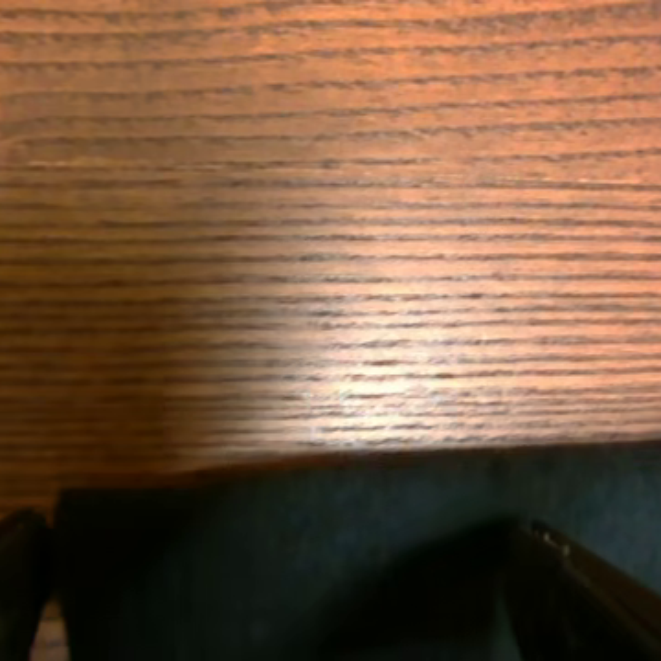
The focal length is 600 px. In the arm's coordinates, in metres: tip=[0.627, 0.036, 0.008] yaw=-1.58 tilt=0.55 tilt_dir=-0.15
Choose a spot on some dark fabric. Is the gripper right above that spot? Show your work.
Dark fabric: at (246, 568)
Going straight down, the gripper lands at: (274, 532)
Offset right in the picture ≈ -0.005 m
Offset up in the picture ≈ -0.006 m
Picture right, in the arm's axes = (cos(yaw), sin(yaw)) = (cos(-1.58), sin(-1.58)) = (-0.009, -1.000)
Picture up, in the arm's axes = (-sin(yaw), cos(yaw)) = (1.000, -0.009)
Move = offset right × picture right + offset up × picture up = -0.005 × (-0.009, -1.000) + (-0.006) × (1.000, -0.009) = (-0.006, 0.005) m
Target = tip + move = (0.627, 0.036) + (-0.006, 0.005) = (0.621, 0.041) m
Distance to move = √((-0.006)² + 0.005²) = 0.008 m
Lined up (within 0.02 m)? 0.008 < 0.02, so yes
